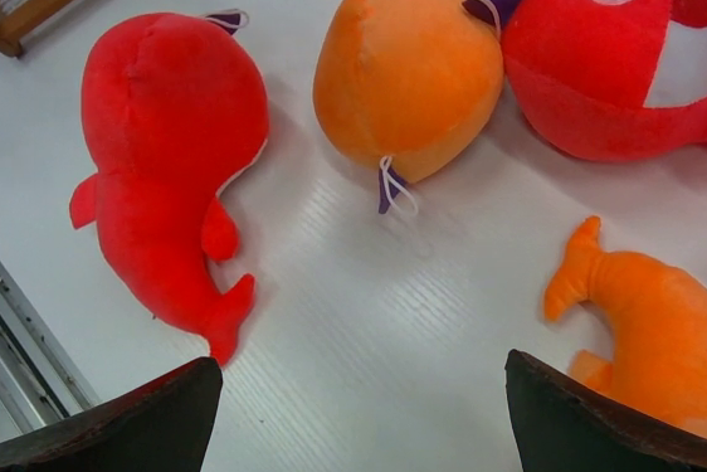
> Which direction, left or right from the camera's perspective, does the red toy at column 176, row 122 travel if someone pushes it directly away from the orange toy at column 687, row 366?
left
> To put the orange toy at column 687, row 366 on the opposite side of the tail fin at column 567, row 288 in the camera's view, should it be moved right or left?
left
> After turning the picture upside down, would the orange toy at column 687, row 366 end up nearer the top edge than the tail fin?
yes
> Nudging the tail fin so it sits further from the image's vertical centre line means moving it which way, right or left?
right
